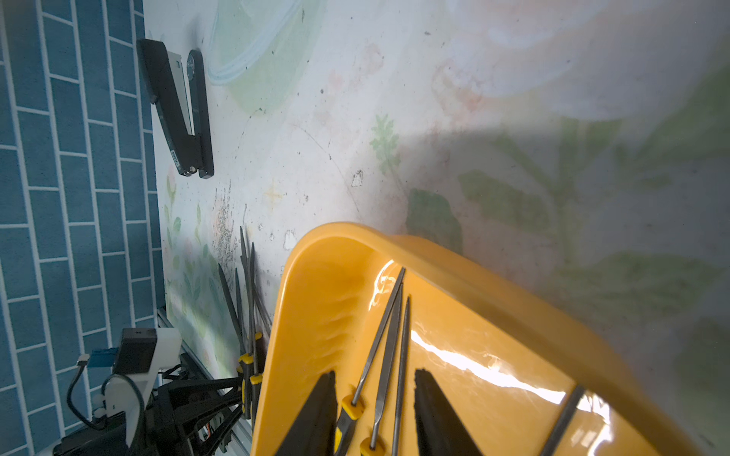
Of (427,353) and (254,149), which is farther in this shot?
(254,149)

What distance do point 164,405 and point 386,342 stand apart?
23.5 cm

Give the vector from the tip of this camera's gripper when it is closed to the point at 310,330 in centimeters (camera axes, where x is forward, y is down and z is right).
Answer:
(6.7, 0.6, -3.6)

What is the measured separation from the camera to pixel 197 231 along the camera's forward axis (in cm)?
39.8

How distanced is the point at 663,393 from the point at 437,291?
0.300 feet

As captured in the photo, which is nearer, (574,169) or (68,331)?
(574,169)

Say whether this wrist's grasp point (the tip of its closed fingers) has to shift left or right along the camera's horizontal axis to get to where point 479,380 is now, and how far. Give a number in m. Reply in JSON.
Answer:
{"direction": "right", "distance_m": 0.059}

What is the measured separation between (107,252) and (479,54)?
0.73 meters

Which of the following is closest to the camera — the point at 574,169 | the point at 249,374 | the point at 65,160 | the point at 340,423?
the point at 574,169

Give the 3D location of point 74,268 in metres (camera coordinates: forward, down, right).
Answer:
(0.501, 0.059, -0.572)

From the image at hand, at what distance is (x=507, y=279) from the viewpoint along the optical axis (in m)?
0.13

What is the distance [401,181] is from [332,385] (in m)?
0.11

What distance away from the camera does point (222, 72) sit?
11.83 inches

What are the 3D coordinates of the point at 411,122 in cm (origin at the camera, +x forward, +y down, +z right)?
(15.4, -6.3, 2.7)

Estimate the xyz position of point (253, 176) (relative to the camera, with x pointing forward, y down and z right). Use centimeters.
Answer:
(27.7, -5.9, -12.3)

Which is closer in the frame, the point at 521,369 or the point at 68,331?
the point at 521,369

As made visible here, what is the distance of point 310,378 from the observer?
7.04 inches

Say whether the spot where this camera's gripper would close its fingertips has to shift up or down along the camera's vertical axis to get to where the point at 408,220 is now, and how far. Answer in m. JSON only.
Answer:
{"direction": "up", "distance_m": 0.059}

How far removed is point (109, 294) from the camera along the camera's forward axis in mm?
545

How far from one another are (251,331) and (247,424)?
14.7cm

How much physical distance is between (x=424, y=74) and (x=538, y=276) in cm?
11.7

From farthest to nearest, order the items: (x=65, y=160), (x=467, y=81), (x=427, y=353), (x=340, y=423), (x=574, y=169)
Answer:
1. (x=65, y=160)
2. (x=340, y=423)
3. (x=427, y=353)
4. (x=467, y=81)
5. (x=574, y=169)

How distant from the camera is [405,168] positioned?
159 mm

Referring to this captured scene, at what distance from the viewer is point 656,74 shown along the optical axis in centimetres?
9.2

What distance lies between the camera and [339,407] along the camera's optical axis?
19.3 centimetres

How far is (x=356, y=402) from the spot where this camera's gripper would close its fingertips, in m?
0.11

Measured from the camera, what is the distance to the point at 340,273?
0.16m
